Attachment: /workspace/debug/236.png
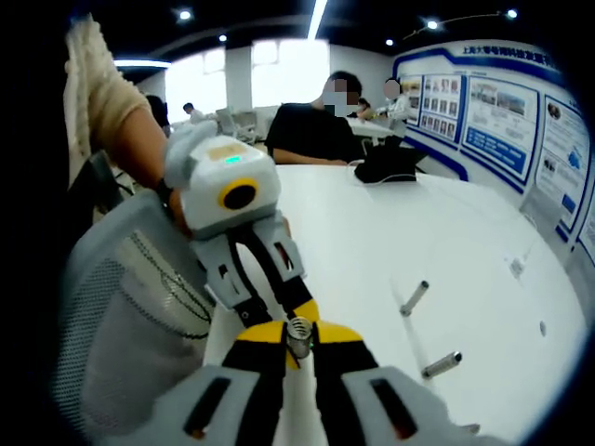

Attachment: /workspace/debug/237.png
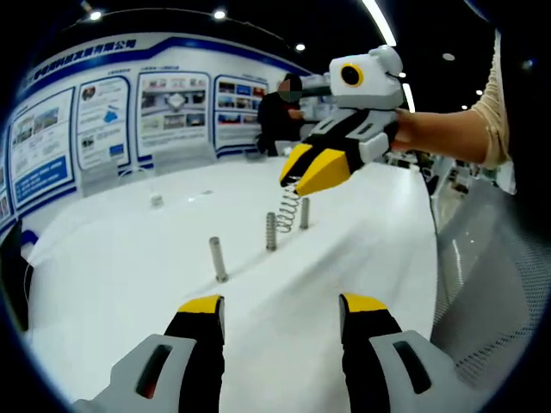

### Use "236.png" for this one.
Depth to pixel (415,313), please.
20.7 centimeters.

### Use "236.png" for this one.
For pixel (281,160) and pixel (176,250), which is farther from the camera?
Pixel (281,160).

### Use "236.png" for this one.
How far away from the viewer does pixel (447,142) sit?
209.8 centimeters.

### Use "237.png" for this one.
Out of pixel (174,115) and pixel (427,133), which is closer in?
Pixel (427,133).

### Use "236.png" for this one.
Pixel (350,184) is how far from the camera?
51.3 centimeters.

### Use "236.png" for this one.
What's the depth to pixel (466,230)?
35.1 centimeters.

